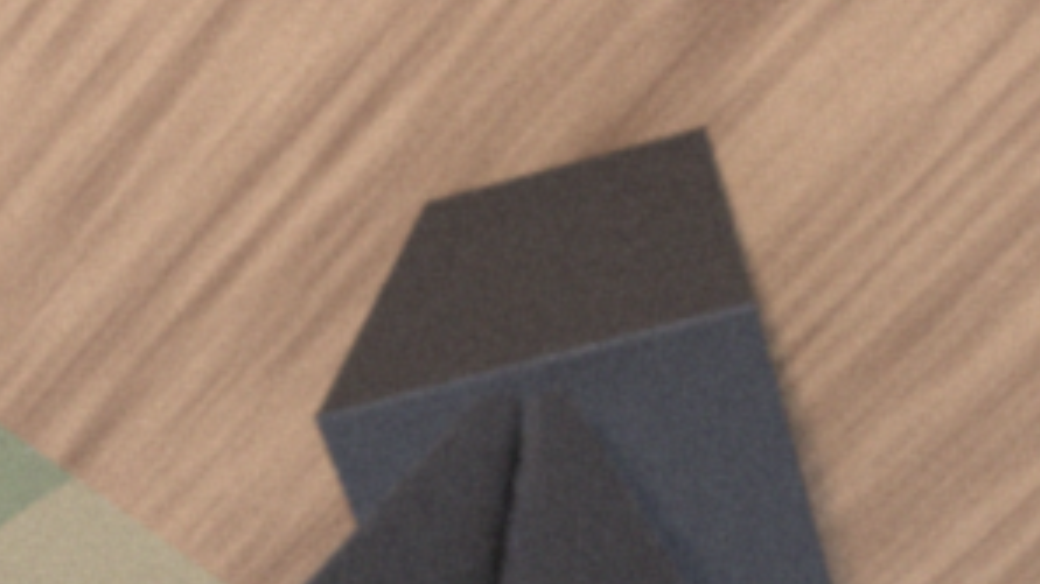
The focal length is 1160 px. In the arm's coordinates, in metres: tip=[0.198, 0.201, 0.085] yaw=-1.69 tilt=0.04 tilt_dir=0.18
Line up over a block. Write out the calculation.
Block: at (656, 382)
Where the gripper would land: (531, 385)
Offset right in the image ≈ 0.015 m
Offset up in the image ≈ 0.001 m
Image right, in the arm's axes = (cos(yaw), sin(yaw)) = (cos(-1.69), sin(-1.69)) = (-0.119, -0.993)
Image up, in the arm's axes = (-sin(yaw), cos(yaw)) = (0.993, -0.119)
Move = offset right × image right + offset up × image up = 0.015 × (-0.119, -0.993) + 0.001 × (0.993, -0.119) = (-0.001, -0.015) m
Target = tip + move = (0.198, 0.201) + (-0.001, -0.015) = (0.197, 0.186) m
Distance to move = √((-0.001)² + (-0.015)²) = 0.015 m
Already lined up (within 0.02 m)? 0.015 < 0.02, so yes
